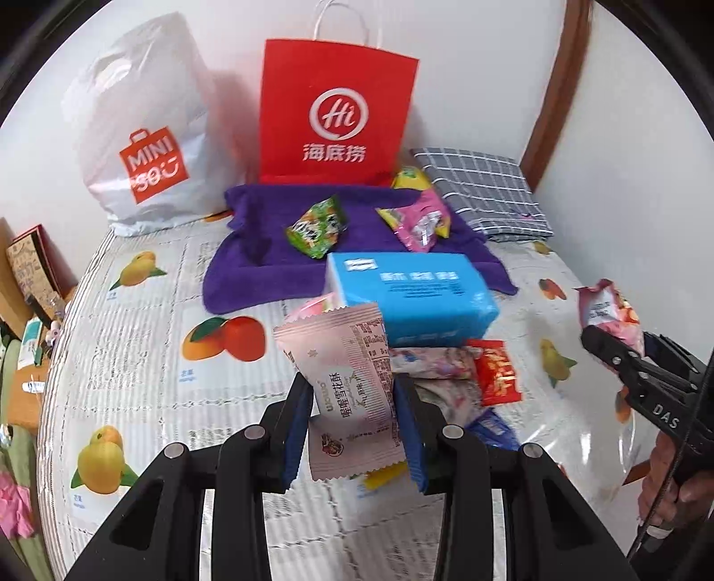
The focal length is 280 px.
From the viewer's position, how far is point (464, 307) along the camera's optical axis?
0.743 feet

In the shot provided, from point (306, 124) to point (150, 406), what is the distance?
38.9 cm

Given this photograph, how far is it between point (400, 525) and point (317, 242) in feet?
0.96

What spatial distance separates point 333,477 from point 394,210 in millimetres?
348

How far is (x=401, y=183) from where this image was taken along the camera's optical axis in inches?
17.79

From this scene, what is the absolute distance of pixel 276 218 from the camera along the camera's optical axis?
1.213 ft

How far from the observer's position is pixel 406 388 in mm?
104

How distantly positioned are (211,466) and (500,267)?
0.37 meters

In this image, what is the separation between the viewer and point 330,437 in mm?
110

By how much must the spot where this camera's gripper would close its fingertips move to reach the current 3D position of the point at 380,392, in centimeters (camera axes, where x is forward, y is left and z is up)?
(-1.6, -1.3, 0.0)

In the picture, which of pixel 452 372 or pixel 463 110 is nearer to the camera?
pixel 452 372

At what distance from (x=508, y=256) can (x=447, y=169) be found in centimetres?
21.3

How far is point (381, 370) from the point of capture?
0.385ft

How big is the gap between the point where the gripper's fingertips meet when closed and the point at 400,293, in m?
0.11

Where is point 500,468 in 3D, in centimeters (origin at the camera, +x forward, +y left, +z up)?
(6.2, -4.4, -4.6)

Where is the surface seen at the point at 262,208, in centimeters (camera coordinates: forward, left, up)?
(37.1, 13.0, 15.0)

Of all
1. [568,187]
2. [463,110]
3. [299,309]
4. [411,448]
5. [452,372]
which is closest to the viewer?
[411,448]

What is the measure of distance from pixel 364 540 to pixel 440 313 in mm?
186

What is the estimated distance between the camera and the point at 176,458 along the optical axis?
0.06 m

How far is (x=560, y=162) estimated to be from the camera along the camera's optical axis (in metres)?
0.49

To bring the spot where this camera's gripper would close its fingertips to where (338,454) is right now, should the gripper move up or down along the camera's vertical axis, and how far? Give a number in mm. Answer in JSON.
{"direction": "down", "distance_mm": 28}

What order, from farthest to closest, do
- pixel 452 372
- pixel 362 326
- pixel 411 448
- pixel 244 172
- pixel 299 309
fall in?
pixel 244 172, pixel 299 309, pixel 452 372, pixel 362 326, pixel 411 448

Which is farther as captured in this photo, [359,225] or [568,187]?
[568,187]

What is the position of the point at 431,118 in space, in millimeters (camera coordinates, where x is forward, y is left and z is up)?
(452, -167, 400)

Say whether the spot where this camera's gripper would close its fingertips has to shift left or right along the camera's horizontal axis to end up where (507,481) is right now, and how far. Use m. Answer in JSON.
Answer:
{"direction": "right", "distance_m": 0.046}

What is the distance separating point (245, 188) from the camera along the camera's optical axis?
1.155 ft
